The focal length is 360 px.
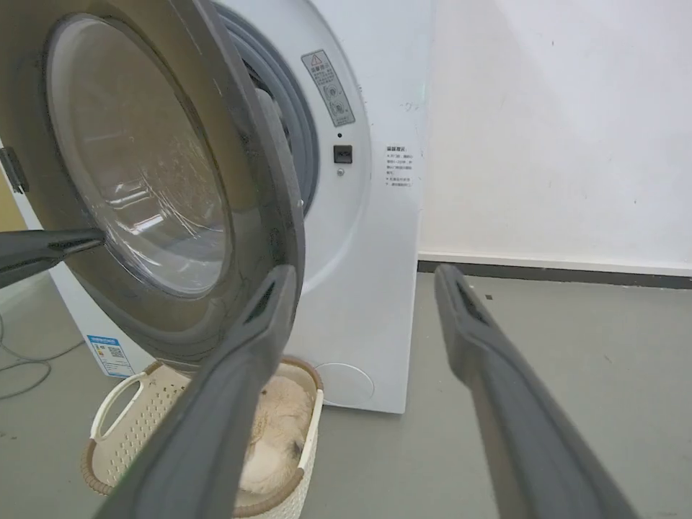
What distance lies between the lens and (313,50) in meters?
0.376

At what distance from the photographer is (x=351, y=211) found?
0.463m

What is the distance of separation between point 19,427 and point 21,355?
9.69 inches

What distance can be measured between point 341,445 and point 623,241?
88.9cm

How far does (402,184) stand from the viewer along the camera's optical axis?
0.414 meters

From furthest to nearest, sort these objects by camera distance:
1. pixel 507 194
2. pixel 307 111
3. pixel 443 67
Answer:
1. pixel 507 194
2. pixel 443 67
3. pixel 307 111

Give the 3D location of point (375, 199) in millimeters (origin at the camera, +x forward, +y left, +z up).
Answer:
(431, -37, 73)

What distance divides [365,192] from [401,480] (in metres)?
0.458

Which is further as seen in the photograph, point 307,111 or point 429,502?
point 429,502

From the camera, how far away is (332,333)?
0.557 meters

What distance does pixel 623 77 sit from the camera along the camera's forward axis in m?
0.725

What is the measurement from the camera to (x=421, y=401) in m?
0.684

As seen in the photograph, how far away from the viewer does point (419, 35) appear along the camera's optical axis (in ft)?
1.101

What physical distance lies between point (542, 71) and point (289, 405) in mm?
844

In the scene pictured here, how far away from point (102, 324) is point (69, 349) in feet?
1.051

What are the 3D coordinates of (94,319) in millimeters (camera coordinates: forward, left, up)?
(649, 455, -109)

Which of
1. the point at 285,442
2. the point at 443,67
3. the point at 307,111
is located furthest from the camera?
the point at 443,67

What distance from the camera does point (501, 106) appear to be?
31.52 inches

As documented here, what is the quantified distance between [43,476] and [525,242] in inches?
45.31

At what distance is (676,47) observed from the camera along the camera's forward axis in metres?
0.678

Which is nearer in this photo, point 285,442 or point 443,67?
point 285,442

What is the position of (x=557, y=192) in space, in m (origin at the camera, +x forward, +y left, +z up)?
(0.874, -0.540, 0.170)
